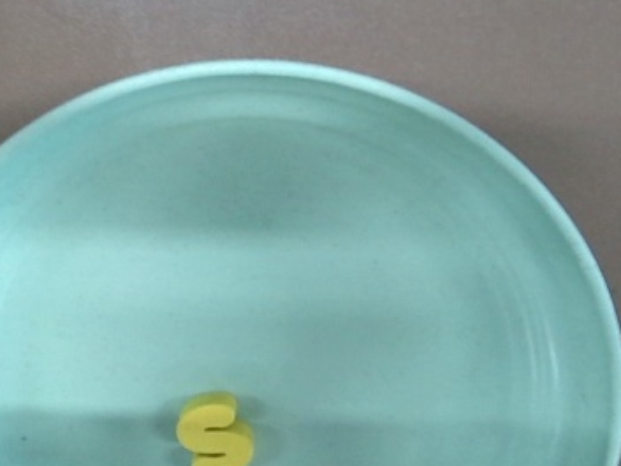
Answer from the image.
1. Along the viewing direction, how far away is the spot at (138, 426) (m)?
About 0.199 m.
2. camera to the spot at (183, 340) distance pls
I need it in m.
The camera is 0.194 m from the spot at (183, 340).
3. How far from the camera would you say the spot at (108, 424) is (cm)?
Estimated at 19.8 cm.
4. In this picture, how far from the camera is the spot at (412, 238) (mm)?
I'd say 189 mm.
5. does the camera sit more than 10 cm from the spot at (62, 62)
yes
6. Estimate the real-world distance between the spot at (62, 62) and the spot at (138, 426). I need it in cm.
~10.7 cm
